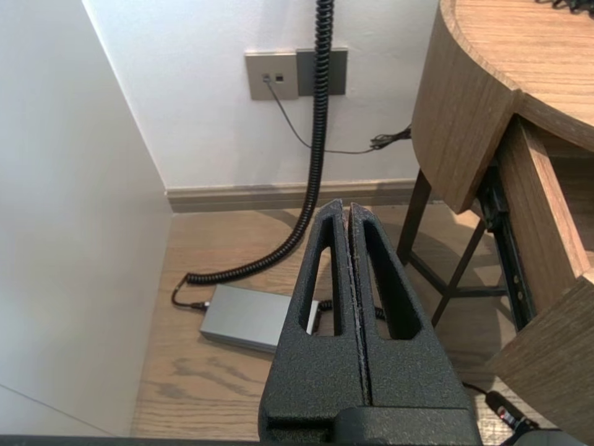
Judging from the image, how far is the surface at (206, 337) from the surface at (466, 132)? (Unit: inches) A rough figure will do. It's about 23 in.
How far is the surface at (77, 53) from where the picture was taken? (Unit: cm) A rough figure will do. The camera is 57 cm from the surface at (77, 53).
